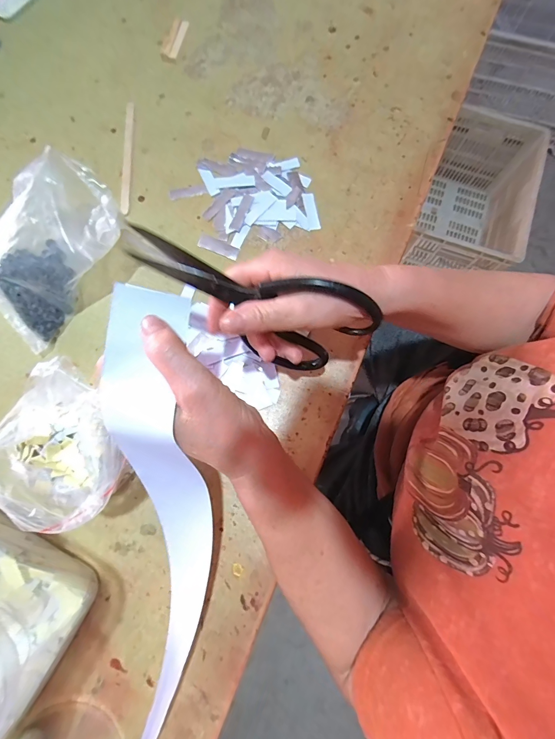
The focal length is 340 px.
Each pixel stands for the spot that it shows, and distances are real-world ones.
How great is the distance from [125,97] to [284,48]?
0.215 m

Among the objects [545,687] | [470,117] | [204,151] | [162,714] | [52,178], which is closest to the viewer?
[545,687]

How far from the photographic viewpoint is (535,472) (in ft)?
0.728

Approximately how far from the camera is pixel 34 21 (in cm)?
45.0

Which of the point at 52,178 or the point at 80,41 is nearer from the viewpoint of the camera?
the point at 52,178

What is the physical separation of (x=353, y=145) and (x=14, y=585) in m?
0.546

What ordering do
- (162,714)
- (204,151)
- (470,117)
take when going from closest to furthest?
(162,714)
(204,151)
(470,117)

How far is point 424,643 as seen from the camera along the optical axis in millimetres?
241

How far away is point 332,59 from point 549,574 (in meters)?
0.575

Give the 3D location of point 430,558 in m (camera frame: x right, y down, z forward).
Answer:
(0.115, 0.142, 0.252)

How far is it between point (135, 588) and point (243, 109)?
0.543 metres

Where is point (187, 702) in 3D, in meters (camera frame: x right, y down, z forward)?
(-0.076, 0.282, 0.284)

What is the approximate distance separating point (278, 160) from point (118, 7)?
1.064ft

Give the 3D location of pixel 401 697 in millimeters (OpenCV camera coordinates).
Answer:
(83, 220, 225)

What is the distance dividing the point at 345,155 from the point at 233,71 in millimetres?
184

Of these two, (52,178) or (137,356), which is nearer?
(137,356)

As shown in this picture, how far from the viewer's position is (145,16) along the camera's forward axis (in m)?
0.446

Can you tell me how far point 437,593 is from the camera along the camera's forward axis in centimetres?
23.4

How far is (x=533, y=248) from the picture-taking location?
1.216m

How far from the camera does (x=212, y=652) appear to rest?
29.3 centimetres

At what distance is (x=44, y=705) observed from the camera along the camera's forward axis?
283mm

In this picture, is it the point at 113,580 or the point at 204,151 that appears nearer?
the point at 113,580

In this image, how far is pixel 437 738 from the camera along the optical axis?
7.64 inches
